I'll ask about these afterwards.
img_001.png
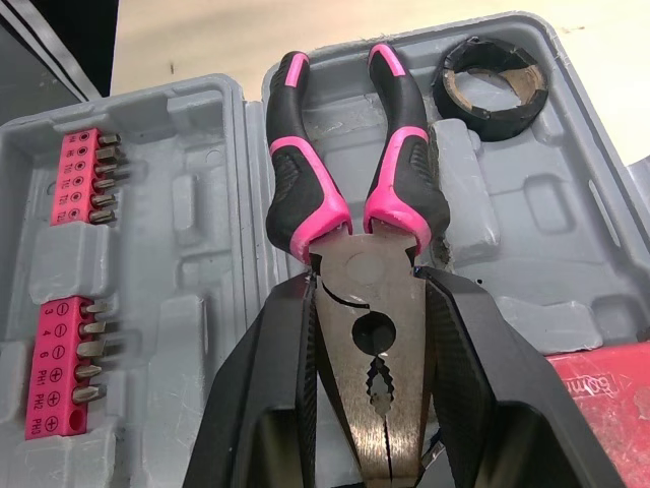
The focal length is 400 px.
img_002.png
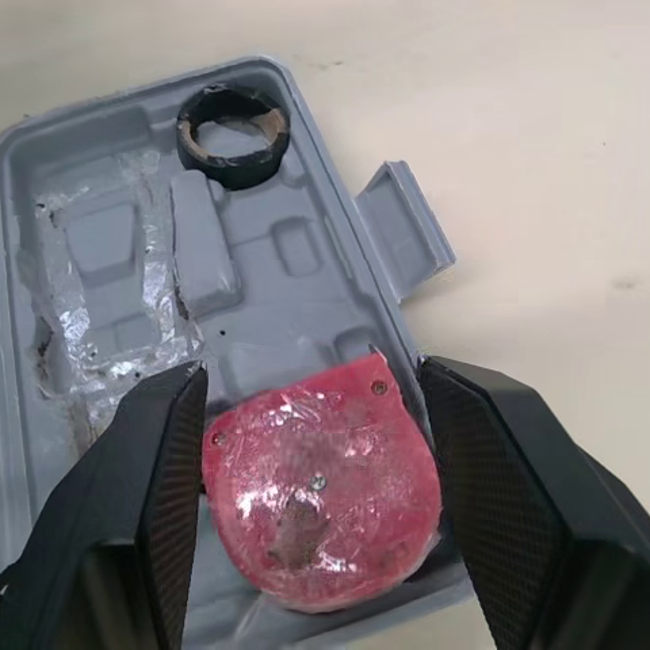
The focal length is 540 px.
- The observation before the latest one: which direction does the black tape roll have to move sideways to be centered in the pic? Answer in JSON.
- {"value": "left"}
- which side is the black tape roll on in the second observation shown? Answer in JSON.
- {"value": "left"}
